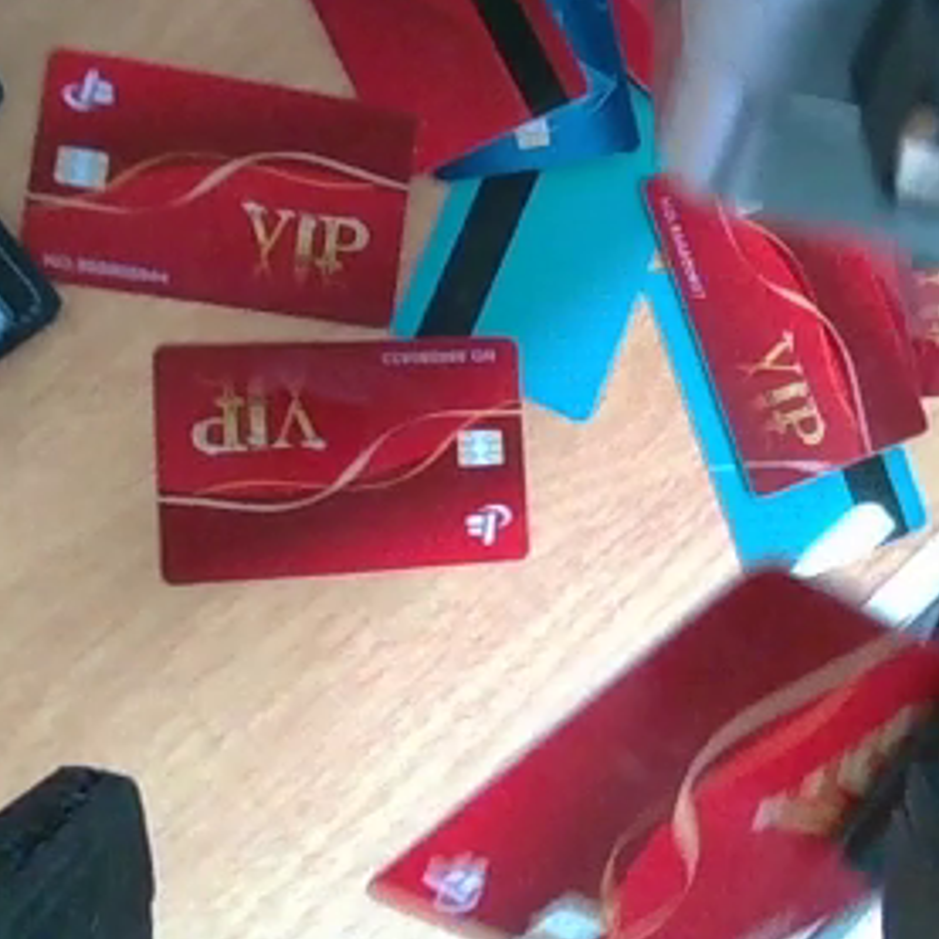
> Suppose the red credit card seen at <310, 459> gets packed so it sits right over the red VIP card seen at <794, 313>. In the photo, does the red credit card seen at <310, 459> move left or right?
right
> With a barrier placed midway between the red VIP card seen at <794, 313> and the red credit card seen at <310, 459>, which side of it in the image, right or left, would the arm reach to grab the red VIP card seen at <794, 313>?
right
